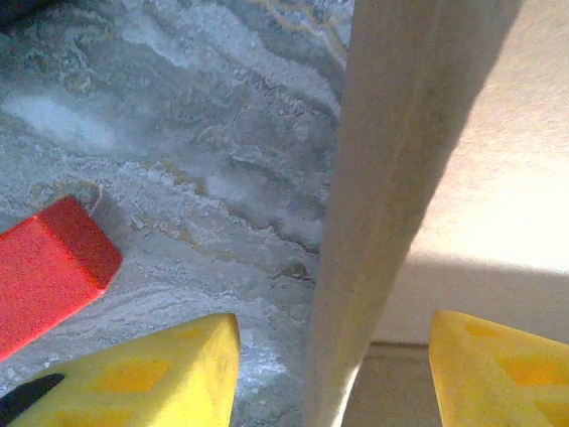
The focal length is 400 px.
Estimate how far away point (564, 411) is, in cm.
5.7
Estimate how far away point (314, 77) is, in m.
0.151
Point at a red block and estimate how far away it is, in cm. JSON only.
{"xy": [50, 271], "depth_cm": 11.0}
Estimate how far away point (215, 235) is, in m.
0.151
